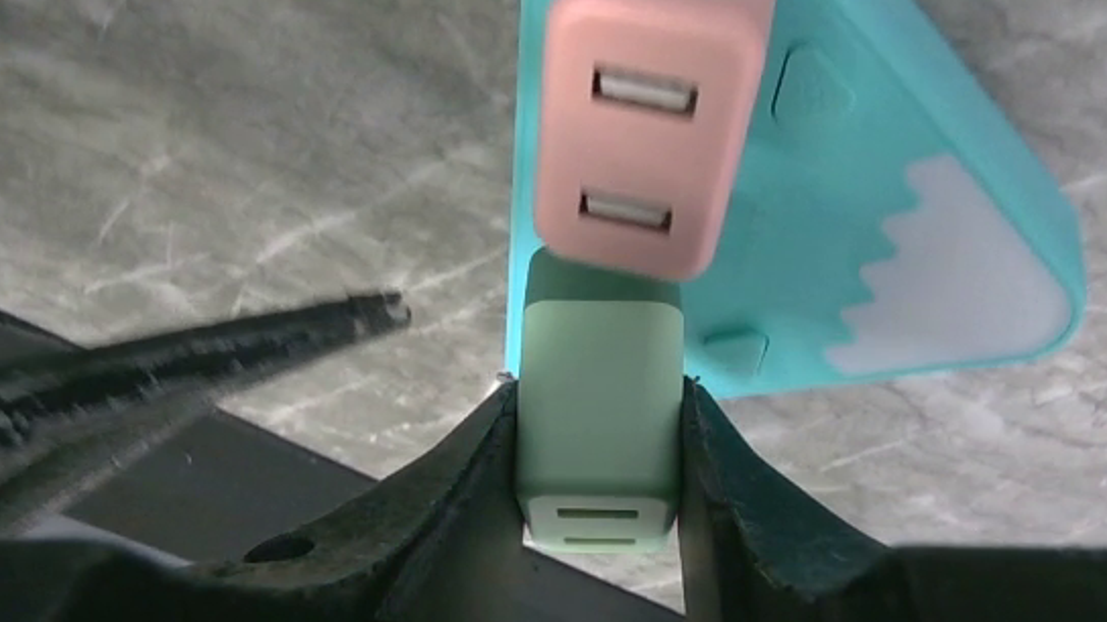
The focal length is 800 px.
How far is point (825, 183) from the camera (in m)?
0.15
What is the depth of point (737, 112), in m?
0.09
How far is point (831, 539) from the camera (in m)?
0.07
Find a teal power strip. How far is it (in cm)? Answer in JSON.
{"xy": [902, 240], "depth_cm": 14.9}
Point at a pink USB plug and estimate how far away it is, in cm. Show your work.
Pixel: (662, 9)
Edge pixels: (544, 63), (754, 100)
Size in the image = √((754 - 544)² + (100 - 63)²) = 213 px
Physical size ≈ 2.5 cm
Distance from the camera = focal length × physical size / size in the image = 800 × 2.5 / 213 = 9.4 cm
